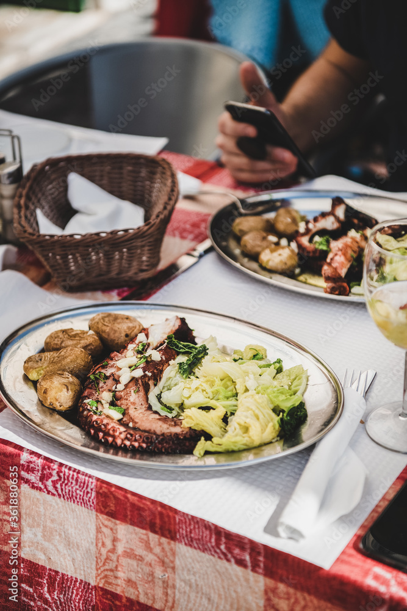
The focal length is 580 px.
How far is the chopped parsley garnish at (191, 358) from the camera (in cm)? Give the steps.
Endpoints: (167, 335), (199, 363)
True size ≈ 6.5 cm
Size in the image = √((199 − 167)² + (363 − 335)²) = 43 px
Distance from the camera = focal length × true size / size in the image = 580 × 6.5 / 43 = 87.7 cm
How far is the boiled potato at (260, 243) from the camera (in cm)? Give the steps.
Endpoints: (242, 251), (268, 232)
True size ≈ 7.0 cm
Size in the image = √((268 − 242)² + (251 − 232)²) = 32 px
Distance from the camera = focal length × true size / size in the image = 580 × 7.0 / 32 = 126.9 cm
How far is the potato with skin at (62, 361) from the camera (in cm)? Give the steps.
Endpoints: (23, 364), (92, 362)
True size ≈ 10.6 cm
Size in the image = √((92 − 23)² + (364 − 362)²) = 69 px
Distance from the camera = focal length × true size / size in the image = 580 × 10.6 / 69 = 89.1 cm
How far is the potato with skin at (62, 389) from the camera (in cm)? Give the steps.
Endpoints: (36, 390), (82, 390)
True size ≈ 6.5 cm
Size in the image = 82 − 36 = 46 px
Distance from the camera = focal length × true size / size in the image = 580 × 6.5 / 46 = 82.0 cm
